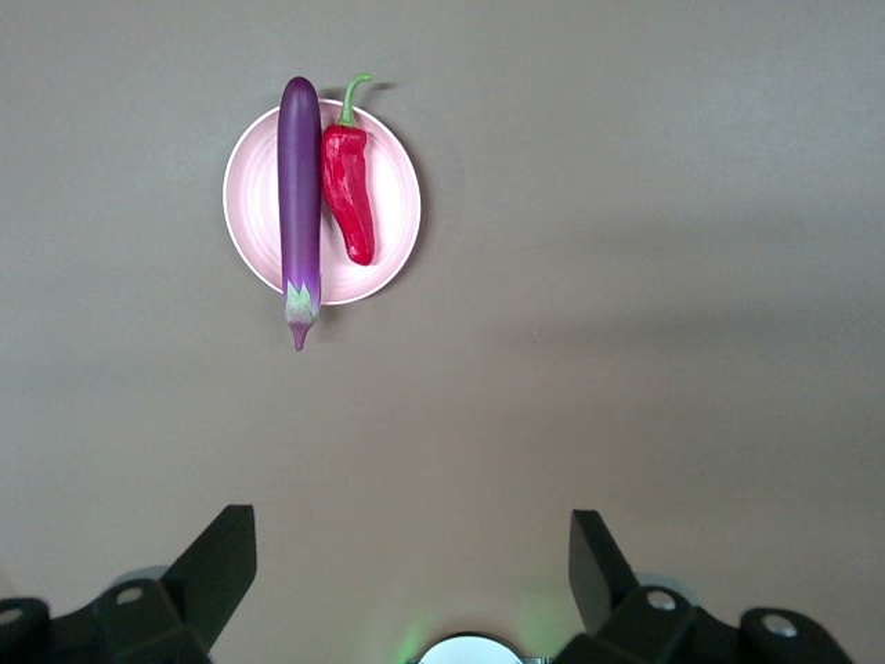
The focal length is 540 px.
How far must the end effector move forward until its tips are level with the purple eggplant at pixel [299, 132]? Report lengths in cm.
33.2 cm
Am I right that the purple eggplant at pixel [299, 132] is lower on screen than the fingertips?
no
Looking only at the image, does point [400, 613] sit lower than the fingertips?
yes
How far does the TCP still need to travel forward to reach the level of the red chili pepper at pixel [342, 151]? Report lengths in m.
0.349 m
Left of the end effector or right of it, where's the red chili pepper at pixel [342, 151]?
left
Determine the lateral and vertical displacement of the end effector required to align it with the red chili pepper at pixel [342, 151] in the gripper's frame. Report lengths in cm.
left: 8.7 cm, then up: 20.5 cm
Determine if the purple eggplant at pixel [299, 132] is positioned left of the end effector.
yes
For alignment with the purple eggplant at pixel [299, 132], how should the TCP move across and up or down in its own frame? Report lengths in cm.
left: 12.2 cm, then up: 21.8 cm
